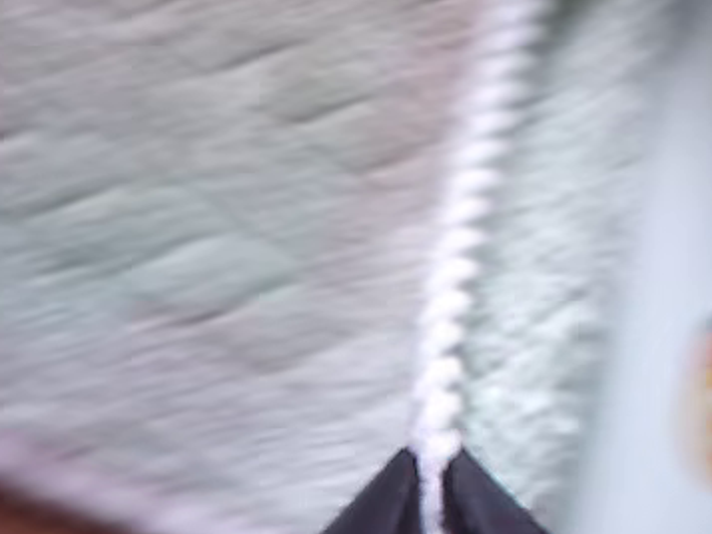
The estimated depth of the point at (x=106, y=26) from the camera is 6.5 inches.
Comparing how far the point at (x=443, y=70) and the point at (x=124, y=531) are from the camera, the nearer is the point at (x=124, y=531).
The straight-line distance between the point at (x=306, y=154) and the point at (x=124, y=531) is 3.1 inches.
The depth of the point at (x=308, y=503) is 7.0 inches.
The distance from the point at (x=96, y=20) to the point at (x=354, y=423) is 3.5 inches.
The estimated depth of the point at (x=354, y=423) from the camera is 7.1 inches.
